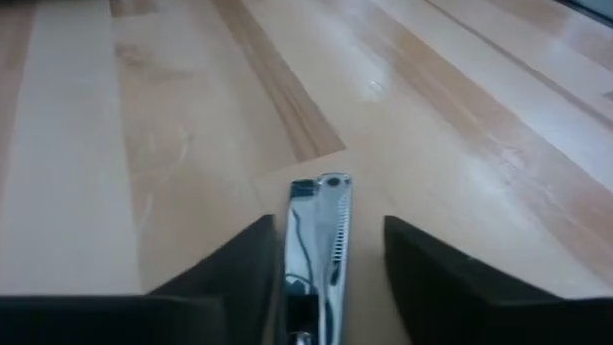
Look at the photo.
The spot at (214, 186) appears at a camera distance of 121 millimeters.
The distance from the camera to the spot at (101, 327) is 34 millimeters.
Ranking the spot at (318, 10) and the spot at (489, 212) by depth, the farther comes out as the spot at (318, 10).
The camera sees the spot at (511, 237) at a depth of 114 millimeters.
The distance from the camera to the spot at (46, 248) comes out to 102 millimeters.
From where the picture was taken, the spot at (112, 182) is about 120 millimeters away.
The distance from the spot at (112, 182) to the spot at (46, 248) is 29 millimeters.
The 3D distance between the spot at (214, 186) and the spot at (101, 327) comes to 88 millimeters.
